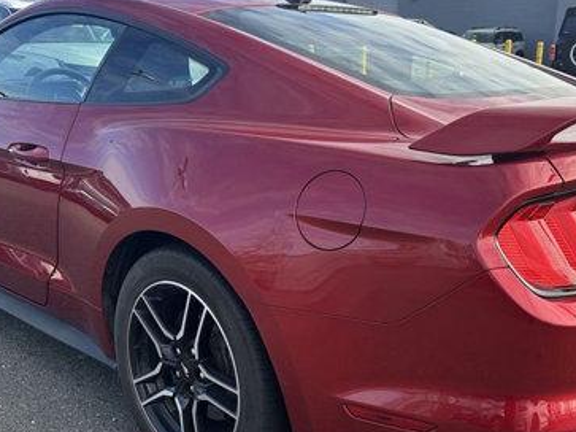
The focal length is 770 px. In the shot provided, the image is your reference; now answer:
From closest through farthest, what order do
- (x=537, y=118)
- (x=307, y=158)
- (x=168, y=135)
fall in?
(x=537, y=118), (x=307, y=158), (x=168, y=135)

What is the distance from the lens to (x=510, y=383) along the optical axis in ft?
5.59

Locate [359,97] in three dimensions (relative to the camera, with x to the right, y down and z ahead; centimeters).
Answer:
(20, -32, 215)

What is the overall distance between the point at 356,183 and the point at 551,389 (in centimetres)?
66

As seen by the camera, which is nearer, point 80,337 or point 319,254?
point 319,254

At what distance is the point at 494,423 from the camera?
173 cm

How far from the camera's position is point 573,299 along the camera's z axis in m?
1.70

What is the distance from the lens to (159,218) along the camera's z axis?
2316mm

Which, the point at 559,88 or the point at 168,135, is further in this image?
the point at 559,88

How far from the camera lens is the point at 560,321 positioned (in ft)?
5.43

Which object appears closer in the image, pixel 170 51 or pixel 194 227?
pixel 194 227

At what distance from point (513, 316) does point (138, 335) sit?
136 centimetres

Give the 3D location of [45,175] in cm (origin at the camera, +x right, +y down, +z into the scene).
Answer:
(-88, -14, 284)

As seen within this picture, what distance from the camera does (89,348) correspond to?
9.32ft

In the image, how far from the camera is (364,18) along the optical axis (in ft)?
10.3

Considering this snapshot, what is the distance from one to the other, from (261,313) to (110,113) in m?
1.02

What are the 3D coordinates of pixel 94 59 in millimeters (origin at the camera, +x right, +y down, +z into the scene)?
(-717, -577, 2930)

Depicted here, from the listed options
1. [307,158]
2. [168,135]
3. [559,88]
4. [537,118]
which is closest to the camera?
[537,118]

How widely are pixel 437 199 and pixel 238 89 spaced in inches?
33.9

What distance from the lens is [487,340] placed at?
5.54 ft

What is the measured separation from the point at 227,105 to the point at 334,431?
3.32ft

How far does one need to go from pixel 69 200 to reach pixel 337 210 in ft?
3.98

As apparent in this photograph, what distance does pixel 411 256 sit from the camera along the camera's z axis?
1.76 metres
